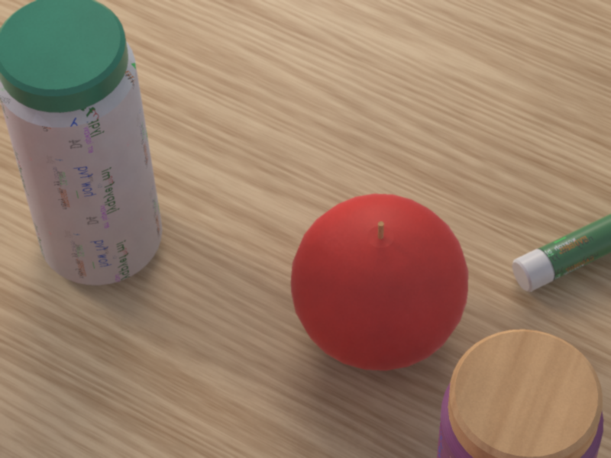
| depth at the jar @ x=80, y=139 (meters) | 0.730 |
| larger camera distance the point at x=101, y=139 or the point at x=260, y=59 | point at x=260, y=59 |
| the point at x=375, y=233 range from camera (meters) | 0.755 |
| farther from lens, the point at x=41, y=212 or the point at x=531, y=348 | point at x=41, y=212 |
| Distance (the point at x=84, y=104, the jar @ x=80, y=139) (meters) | 0.020 |
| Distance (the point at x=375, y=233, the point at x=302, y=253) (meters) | 0.037 |
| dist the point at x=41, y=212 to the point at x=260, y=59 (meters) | 0.176 |
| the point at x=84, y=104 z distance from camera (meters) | 0.716 |
